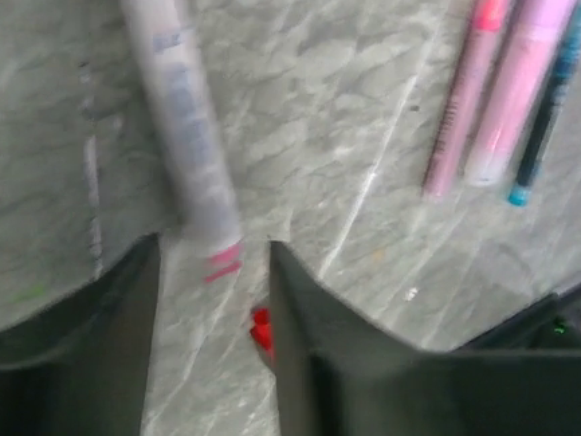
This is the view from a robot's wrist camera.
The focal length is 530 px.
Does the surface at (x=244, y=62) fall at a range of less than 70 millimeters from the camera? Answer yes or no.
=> No
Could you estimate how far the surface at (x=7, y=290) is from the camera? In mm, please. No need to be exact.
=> Approx. 144 millimeters
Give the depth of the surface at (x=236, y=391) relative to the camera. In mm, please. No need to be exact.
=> Approx. 235 millimeters
